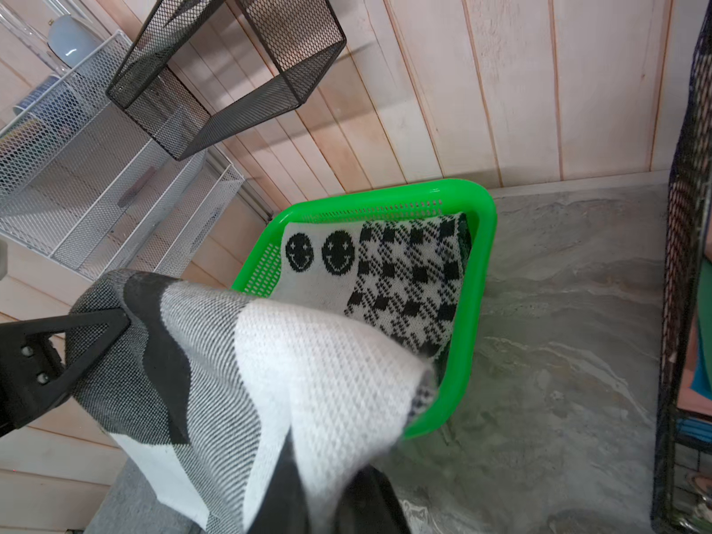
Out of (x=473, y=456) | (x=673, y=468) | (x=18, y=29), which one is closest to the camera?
(x=673, y=468)

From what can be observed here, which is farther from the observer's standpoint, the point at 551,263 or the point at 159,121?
the point at 159,121

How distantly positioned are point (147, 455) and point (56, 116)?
44.4 cm

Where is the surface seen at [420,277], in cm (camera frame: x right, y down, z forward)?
(7.3, 1.2, 36.3)

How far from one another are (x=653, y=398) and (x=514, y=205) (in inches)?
9.12

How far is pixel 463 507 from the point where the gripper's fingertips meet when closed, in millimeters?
259

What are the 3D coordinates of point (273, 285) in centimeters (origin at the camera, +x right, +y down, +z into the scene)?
(-14.8, 3.1, 50.9)

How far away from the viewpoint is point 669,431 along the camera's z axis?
0.799 feet

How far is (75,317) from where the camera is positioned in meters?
0.208

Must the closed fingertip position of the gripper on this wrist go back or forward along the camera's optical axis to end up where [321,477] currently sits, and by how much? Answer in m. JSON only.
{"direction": "back", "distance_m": 0.030}

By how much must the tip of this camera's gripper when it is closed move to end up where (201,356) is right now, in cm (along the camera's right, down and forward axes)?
(-6.3, -1.0, 3.9)

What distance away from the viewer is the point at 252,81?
484 mm

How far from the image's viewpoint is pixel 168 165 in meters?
0.574

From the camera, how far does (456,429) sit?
0.314 metres

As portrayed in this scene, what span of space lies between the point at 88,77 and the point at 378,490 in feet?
1.968

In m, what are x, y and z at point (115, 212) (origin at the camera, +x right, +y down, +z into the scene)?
(-0.447, -0.093, 0.507)

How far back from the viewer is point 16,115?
1.148ft

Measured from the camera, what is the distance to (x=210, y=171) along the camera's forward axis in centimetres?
63.4

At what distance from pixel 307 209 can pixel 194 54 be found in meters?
0.313

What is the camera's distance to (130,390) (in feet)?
0.727

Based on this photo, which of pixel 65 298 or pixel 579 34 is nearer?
pixel 579 34

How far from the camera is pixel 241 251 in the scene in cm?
73.2

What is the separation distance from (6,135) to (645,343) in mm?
719

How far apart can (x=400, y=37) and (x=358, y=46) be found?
2.39 inches

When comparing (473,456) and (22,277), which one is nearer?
(473,456)

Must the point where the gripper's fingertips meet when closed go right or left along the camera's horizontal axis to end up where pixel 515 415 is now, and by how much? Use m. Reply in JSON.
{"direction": "right", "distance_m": 0.156}

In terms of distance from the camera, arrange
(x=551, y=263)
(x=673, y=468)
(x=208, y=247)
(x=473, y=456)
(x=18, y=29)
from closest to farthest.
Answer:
1. (x=673, y=468)
2. (x=473, y=456)
3. (x=551, y=263)
4. (x=18, y=29)
5. (x=208, y=247)
